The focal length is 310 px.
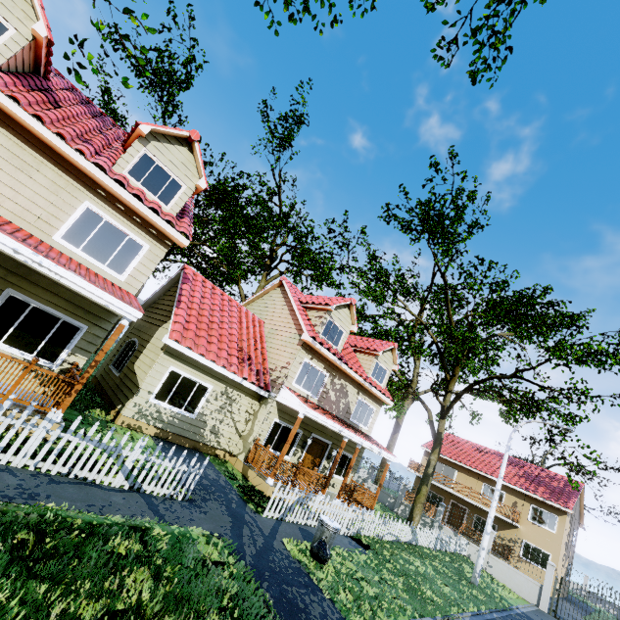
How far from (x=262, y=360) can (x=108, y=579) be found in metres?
11.1

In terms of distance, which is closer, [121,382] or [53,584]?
[53,584]

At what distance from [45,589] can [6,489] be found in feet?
7.43

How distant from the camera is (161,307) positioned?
14.5m

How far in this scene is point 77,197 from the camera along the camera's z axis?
343 inches

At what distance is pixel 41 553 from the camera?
419 centimetres

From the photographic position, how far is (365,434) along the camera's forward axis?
17780 millimetres

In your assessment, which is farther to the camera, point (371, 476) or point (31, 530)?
point (371, 476)

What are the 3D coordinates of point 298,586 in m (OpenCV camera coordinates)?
(-0.26, 6.01, 6.83)

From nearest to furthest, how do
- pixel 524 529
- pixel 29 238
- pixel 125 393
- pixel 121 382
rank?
pixel 29 238, pixel 125 393, pixel 121 382, pixel 524 529

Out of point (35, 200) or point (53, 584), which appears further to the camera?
point (35, 200)

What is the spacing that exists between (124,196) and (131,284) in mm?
2604

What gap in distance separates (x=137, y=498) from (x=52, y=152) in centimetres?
897

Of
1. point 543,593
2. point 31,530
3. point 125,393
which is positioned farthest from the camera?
point 543,593

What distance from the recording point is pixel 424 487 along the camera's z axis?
22126 millimetres

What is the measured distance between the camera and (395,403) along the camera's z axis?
21521mm

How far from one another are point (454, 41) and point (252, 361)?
40.8 feet

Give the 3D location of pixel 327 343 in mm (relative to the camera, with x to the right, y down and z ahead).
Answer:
(871, 1686, 15777)

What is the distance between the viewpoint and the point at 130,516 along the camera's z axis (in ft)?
19.8

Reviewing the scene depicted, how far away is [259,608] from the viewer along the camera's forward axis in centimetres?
544

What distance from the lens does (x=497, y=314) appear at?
22222 millimetres

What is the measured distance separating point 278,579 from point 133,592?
11.7 feet

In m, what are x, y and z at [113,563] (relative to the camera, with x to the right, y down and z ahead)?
(-2.87, 3.70, 4.56)
